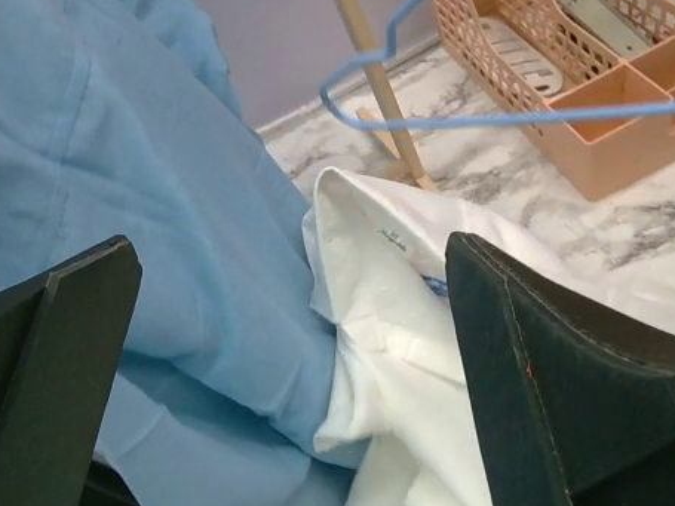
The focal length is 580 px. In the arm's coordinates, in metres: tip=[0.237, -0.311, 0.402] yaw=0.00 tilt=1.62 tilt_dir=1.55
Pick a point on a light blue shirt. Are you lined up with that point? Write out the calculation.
Light blue shirt: pixel (43, 106)
Going straight down, the gripper lands at: (468, 502)
Offset right in the image ~ -0.135 m
Offset up in the image ~ 0.125 m
Image right, in the arm's axes = (cos(yaw), sin(yaw)) = (cos(0.00), sin(0.00)) = (1.000, 0.000)
Image up, in the arm's axes = (-sin(yaw), cos(yaw)) = (0.000, 1.000)
Move = offset right * image right + offset up * image up = -0.135 * (1.000, 0.000) + 0.125 * (0.000, 1.000) = (-0.135, 0.125) m
Target = tip + move = (0.237, -0.311) + (-0.135, 0.125) = (0.102, -0.186) m
Length of the move = sqrt((-0.135)**2 + 0.125**2) = 0.184 m
Lined up (within 0.02 m)? 0.184 >= 0.02, so no
